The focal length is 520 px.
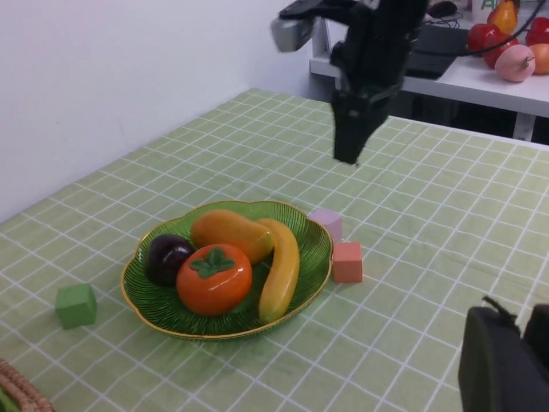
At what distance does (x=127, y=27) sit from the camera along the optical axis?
87.5cm

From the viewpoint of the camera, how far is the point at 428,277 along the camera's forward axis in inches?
24.93

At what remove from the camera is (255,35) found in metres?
1.123

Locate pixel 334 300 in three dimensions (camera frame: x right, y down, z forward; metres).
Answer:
(0.072, 0.114, 0.615)

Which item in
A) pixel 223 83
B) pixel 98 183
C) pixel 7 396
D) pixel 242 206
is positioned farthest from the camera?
pixel 223 83

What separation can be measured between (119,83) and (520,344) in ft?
2.939

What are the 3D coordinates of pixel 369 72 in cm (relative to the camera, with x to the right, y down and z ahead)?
(8.4, -11.7, 45.1)

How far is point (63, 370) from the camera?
0.559 m

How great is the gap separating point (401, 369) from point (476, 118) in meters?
0.827

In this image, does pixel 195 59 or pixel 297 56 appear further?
pixel 297 56

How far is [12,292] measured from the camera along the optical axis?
67.8 centimetres

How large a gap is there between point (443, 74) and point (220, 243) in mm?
800

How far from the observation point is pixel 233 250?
1.965ft

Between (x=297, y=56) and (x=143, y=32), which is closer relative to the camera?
(x=143, y=32)

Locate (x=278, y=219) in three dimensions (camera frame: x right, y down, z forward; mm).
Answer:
(5, 18, 690)

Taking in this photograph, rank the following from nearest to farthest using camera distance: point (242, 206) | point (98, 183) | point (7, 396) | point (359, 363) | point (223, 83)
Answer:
point (7, 396), point (359, 363), point (242, 206), point (98, 183), point (223, 83)

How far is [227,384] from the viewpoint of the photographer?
52.6 cm

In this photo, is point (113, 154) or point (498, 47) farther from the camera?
point (498, 47)

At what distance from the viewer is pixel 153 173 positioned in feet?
3.004

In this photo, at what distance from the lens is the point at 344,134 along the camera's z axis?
483 millimetres

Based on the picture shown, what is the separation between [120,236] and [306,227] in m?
0.279

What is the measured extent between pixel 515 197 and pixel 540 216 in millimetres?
53

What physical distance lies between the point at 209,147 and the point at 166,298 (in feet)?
1.407
